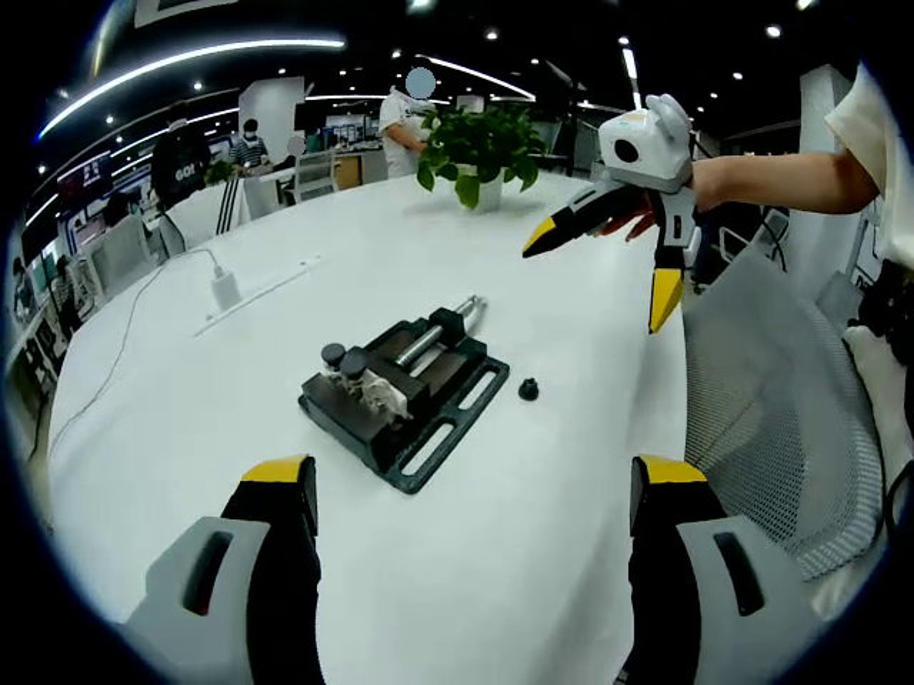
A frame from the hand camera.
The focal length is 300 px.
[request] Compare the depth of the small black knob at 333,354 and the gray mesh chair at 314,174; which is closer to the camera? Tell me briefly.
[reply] The small black knob, it seems.
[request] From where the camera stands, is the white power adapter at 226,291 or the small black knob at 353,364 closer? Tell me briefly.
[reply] That's the small black knob.
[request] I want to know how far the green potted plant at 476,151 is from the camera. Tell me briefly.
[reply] Around 631 mm.
